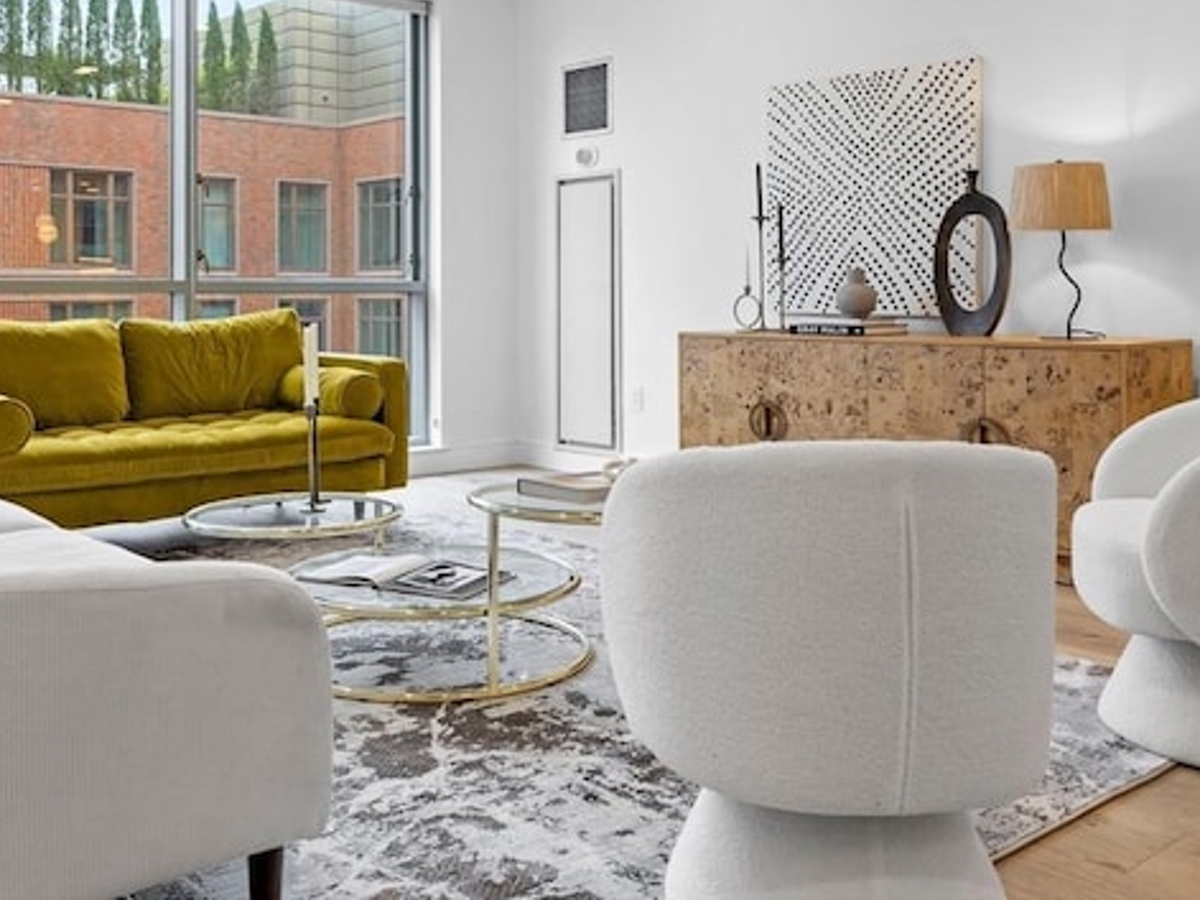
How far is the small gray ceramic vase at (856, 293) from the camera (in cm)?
490.2
